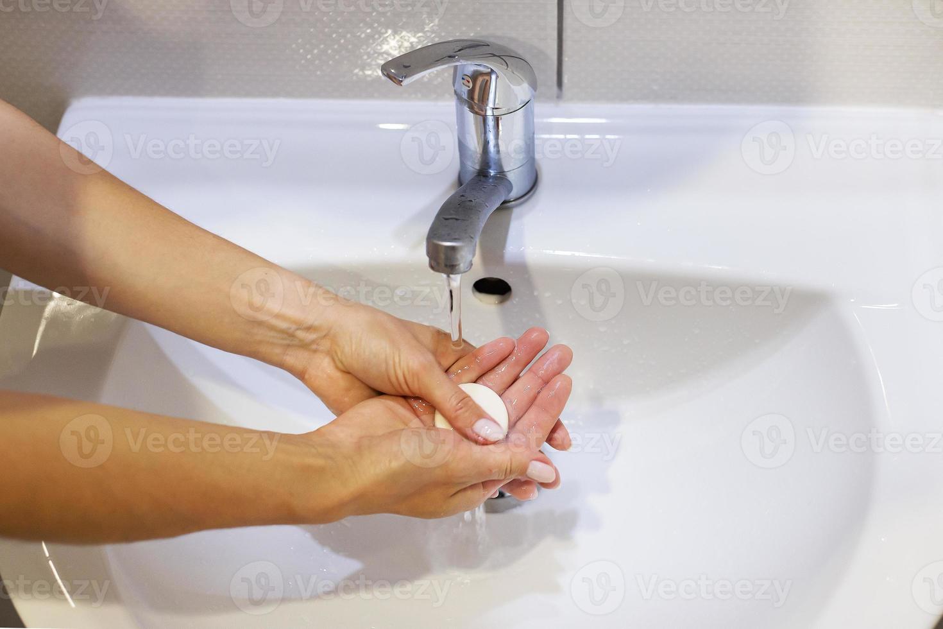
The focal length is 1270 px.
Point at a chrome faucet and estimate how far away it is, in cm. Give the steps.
Position in the image: (479, 140)
Opposite edges: (467, 269), (481, 42)
Size in the image = sqrt((481 - 467)^2 + (269 - 42)^2) = 227 px
Real size ≈ 15.7 cm
Depth = focal length * real size / size in the image = 1270 * 15.7 / 227 = 87.8 cm
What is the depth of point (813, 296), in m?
0.925
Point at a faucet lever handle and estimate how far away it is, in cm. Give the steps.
Position in the image: (473, 74)
Opposite edges: (391, 58), (535, 86)
Size in the image = sqrt((535 - 391)^2 + (86 - 58)^2) = 147 px
Real size ≈ 9.9 cm
Depth = focal length * real size / size in the image = 1270 * 9.9 / 147 = 85.5 cm
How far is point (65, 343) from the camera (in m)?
0.909
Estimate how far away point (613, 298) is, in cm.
96.4
